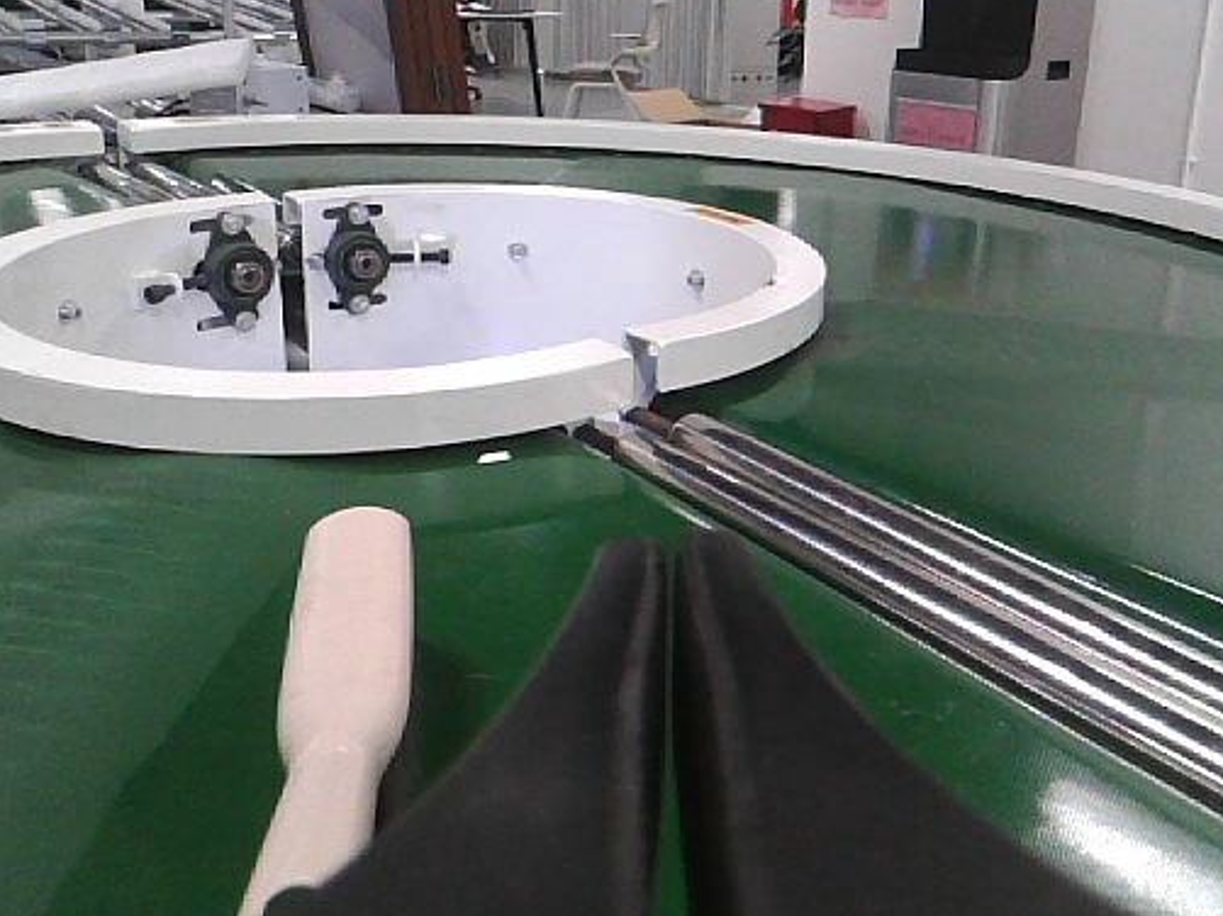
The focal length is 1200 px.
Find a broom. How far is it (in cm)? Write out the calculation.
Position in the image: (339, 680)
Opposite edges: (279, 716), (402, 737)
Size in the image = √((402 − 279)² + (737 − 716)²) = 125 px
Actual size ≈ 3.6 cm
Distance = focal length × actual size / size in the image = 1200 × 3.6 / 125 = 34.6 cm
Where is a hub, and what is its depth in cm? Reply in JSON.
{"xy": [371, 349], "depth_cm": 116.6}
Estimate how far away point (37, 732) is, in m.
0.413
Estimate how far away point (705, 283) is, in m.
1.080
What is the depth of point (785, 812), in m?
0.071
